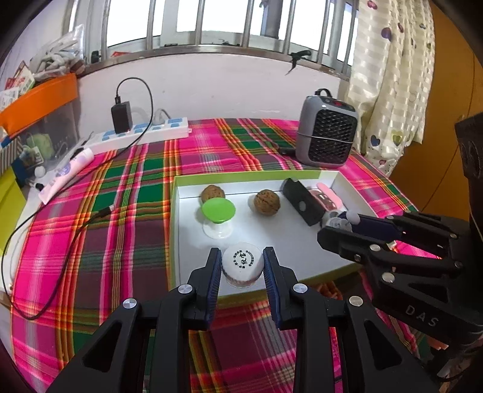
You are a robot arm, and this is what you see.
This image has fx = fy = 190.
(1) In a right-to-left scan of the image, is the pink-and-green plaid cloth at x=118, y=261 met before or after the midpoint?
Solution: After
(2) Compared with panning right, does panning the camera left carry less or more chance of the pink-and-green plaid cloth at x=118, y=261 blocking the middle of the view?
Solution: More
